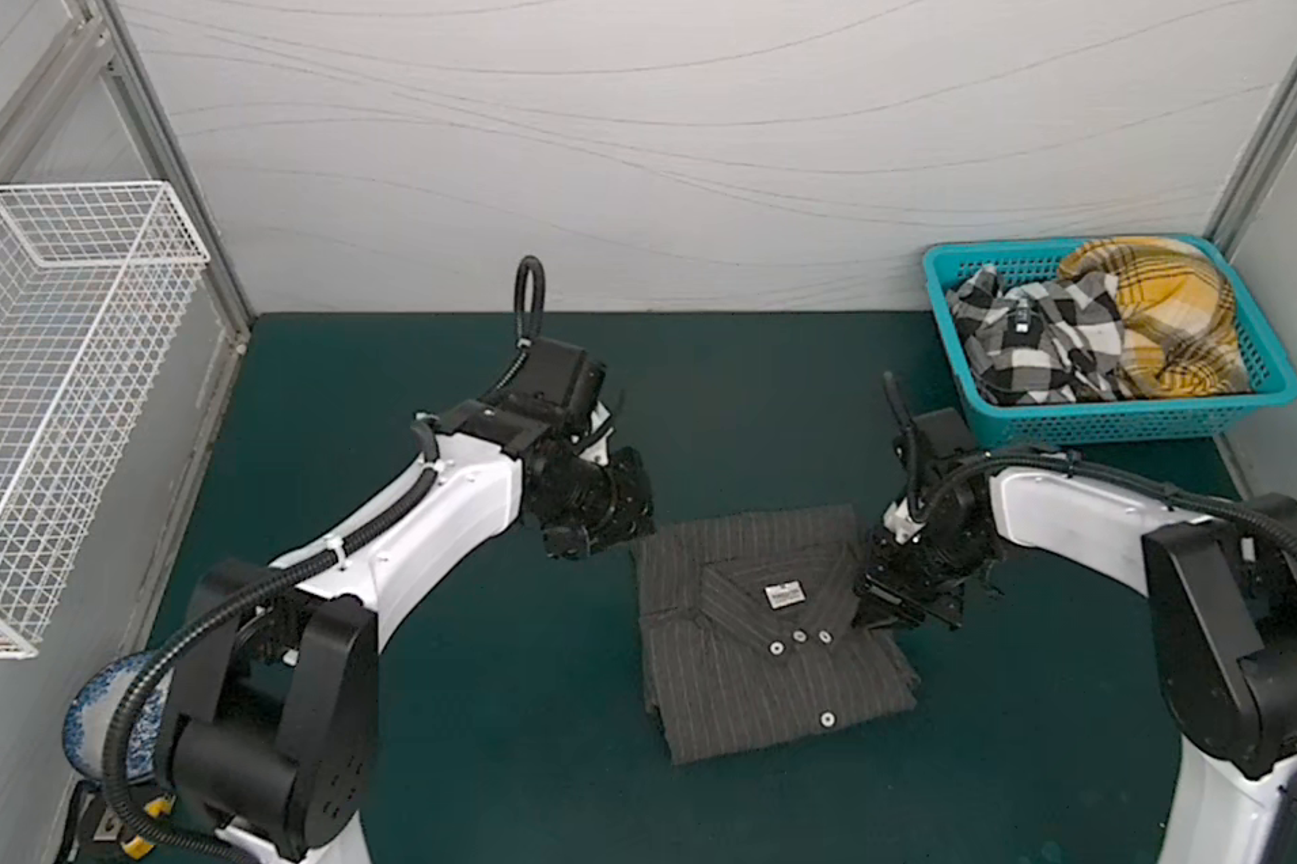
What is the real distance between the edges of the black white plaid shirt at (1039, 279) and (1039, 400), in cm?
16.2
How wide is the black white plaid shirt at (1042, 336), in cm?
18.4
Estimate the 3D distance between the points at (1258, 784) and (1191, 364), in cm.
62.6
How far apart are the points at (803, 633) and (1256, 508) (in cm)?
45.1
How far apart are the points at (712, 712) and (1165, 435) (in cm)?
60.1
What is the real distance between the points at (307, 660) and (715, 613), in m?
0.512
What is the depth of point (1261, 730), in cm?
51.8
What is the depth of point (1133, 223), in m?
1.205
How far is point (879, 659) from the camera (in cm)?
91.7
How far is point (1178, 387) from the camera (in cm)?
107.4
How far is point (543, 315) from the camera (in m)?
0.773
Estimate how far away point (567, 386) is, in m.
0.749
